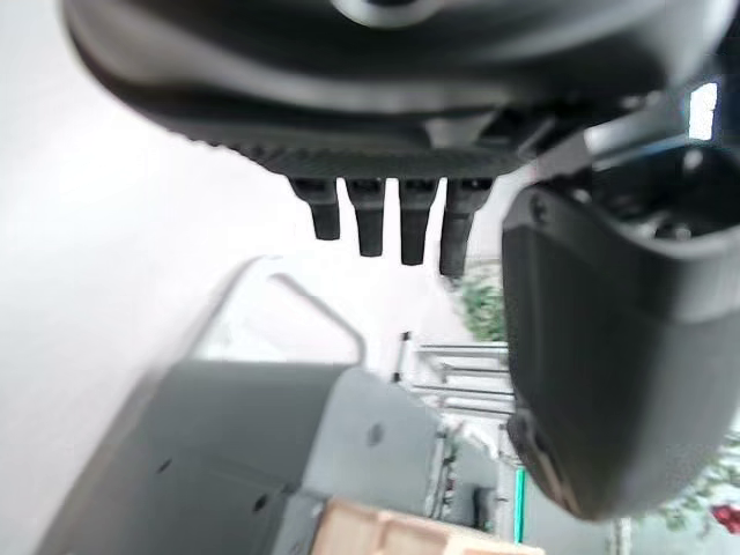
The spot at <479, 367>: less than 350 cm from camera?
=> yes
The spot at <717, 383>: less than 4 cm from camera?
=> no
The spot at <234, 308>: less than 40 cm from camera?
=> no
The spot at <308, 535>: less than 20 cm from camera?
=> no
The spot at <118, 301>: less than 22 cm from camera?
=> no
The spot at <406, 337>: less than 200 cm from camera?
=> yes
